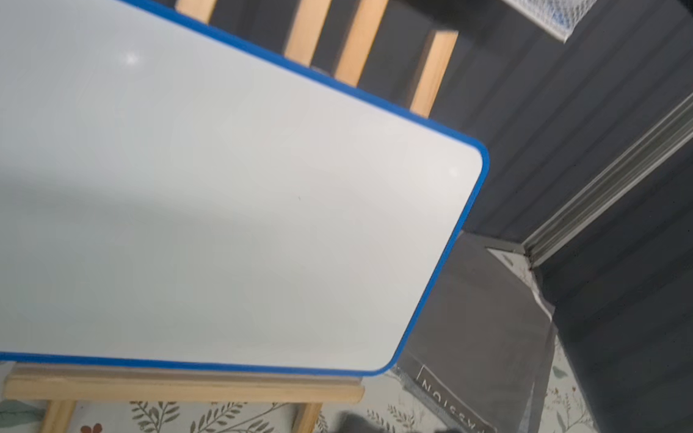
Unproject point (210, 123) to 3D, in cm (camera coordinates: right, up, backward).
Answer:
(-7.1, 4.7, -24.3)

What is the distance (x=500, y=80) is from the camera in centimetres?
47.8

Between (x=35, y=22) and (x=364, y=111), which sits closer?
(x=35, y=22)

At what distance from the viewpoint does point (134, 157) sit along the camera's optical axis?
244 mm

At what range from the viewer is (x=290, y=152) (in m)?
0.26

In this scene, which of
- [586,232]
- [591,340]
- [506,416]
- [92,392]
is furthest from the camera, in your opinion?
[586,232]

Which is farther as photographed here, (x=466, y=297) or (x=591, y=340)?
(x=591, y=340)

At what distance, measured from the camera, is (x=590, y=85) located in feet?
1.61

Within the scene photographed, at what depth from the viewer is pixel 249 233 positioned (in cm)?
27.7

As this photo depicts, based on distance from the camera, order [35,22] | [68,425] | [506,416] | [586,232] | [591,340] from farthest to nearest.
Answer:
1. [586,232]
2. [591,340]
3. [506,416]
4. [68,425]
5. [35,22]

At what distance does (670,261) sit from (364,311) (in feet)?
1.67

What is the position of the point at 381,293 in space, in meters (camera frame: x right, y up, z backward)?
(0.029, -0.057, -0.322)

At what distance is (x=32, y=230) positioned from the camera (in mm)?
251

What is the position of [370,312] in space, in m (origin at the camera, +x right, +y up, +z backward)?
(0.021, -0.072, -0.328)

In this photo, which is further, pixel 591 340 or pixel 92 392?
pixel 591 340

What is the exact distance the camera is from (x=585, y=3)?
0.28 metres

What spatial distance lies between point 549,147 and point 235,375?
50.3 centimetres

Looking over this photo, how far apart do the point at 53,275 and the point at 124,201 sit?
0.06 m

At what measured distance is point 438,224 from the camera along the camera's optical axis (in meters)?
0.30

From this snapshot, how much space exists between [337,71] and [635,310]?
0.60 m

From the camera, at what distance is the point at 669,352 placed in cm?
51.4

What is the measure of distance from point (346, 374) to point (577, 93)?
44.0 centimetres

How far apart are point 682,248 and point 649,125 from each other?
18.2 cm
